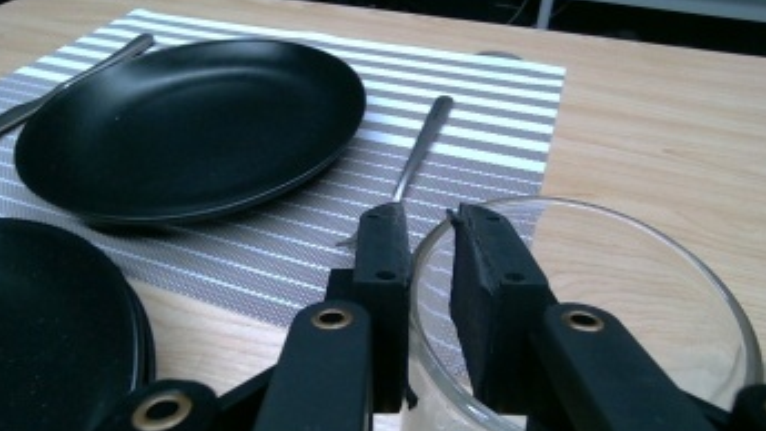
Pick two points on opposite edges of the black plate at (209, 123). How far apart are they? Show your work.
True size ≈ 20.2 cm
Edge pixels: (19, 167), (363, 98)
Size in the image = √((363 − 19)² + (167 − 98)²) = 351 px
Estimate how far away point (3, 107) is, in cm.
36.8
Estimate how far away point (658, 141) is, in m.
0.318
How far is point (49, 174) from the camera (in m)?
0.271
